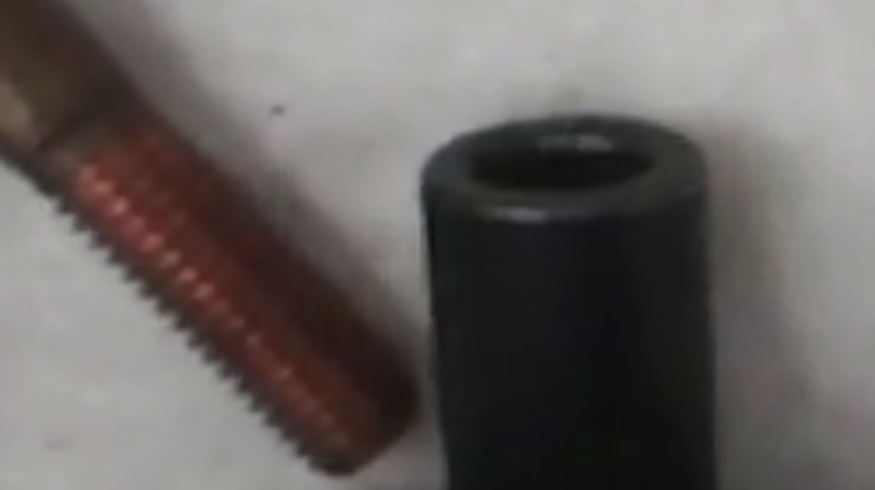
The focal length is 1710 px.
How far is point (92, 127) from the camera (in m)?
0.11
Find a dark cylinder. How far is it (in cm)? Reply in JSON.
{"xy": [561, 222], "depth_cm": 10.2}
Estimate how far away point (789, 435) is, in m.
0.12
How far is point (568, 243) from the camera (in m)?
0.10
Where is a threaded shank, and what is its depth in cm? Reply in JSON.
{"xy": [152, 197], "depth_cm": 11.2}
